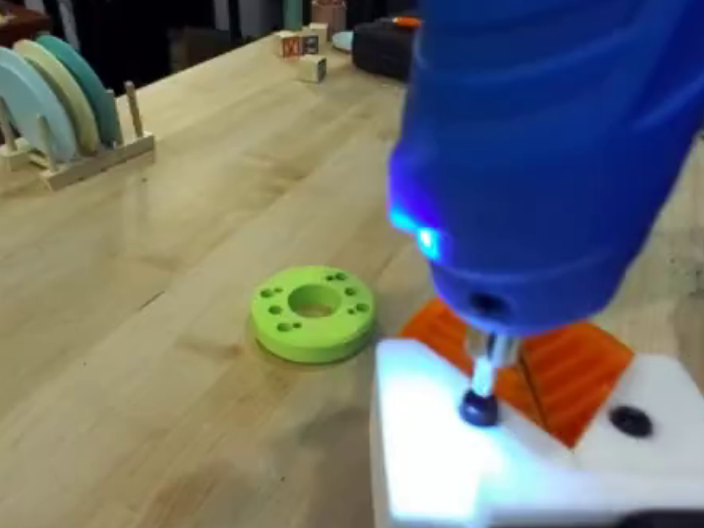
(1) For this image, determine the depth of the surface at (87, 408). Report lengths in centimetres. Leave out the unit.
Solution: 35.1
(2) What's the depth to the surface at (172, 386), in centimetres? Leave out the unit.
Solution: 36.8
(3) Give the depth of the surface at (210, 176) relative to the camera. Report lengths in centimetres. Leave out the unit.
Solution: 59.2
